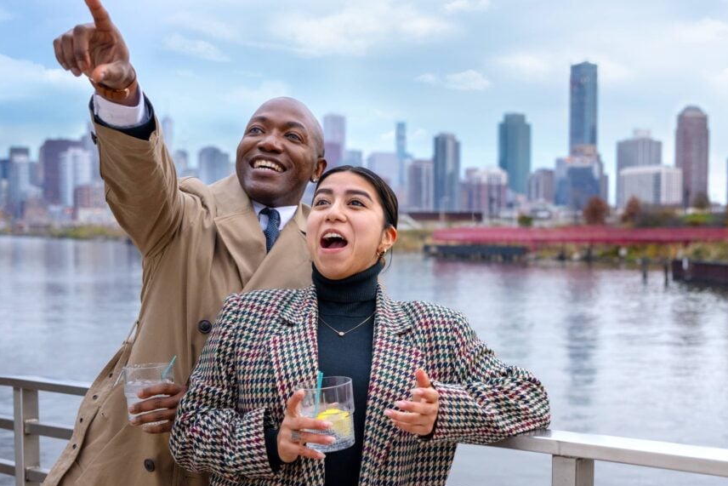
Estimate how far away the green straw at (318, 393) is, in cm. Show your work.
Edge pixels: (320, 370), (315, 417)
True span ≈ 7.3 cm
Apparent span = √((320 − 315)² + (417 − 370)²) = 47 px
Focal length ≈ 890 px
Distance from the camera = focal length × true span / apparent span = 890 × 7.3 / 47 = 138.2 cm
